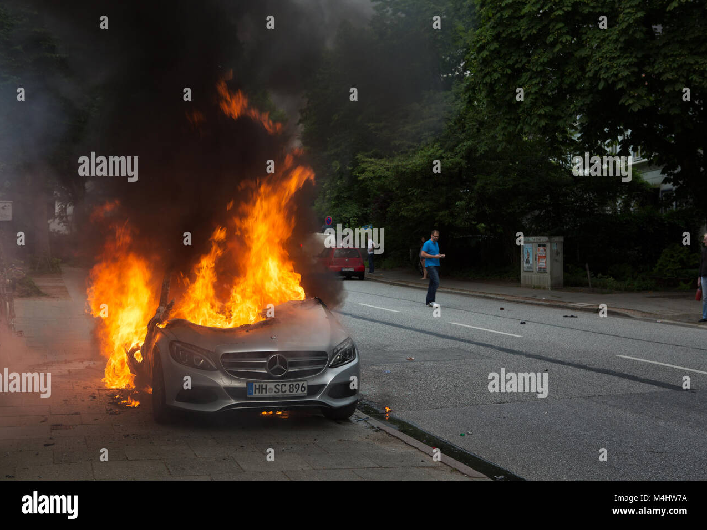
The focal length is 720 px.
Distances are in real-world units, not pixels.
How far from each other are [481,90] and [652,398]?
14.9 m

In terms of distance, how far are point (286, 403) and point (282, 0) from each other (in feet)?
12.8

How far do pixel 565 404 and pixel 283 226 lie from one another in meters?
3.53

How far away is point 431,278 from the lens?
60.9 ft

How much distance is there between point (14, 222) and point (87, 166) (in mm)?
24118

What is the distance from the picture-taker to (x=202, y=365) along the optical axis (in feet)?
19.7

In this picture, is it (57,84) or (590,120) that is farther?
(590,120)

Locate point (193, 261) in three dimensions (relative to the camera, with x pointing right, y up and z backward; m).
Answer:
(-1.65, 0.03, -7.45)

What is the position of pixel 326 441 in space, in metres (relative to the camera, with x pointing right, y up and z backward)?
(-0.22, -1.44, -5.89)

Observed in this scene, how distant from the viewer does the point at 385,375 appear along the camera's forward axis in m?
9.20

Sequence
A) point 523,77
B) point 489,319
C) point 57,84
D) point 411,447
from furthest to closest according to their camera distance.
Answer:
point 523,77, point 489,319, point 57,84, point 411,447

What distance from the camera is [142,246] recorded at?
794 centimetres

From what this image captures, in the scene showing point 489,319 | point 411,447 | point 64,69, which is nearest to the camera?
point 411,447

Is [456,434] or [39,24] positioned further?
[39,24]

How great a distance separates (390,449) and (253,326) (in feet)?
5.60

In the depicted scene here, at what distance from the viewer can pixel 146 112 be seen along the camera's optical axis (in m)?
7.69

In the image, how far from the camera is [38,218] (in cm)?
3211

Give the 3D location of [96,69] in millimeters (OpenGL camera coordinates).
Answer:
(-2665, 2030, -7480)

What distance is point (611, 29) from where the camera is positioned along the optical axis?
17.5m

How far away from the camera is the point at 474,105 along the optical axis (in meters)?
22.6

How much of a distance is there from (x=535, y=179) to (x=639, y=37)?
9.36m

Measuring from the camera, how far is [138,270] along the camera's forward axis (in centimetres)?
812

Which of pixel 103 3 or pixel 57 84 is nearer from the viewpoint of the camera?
pixel 103 3
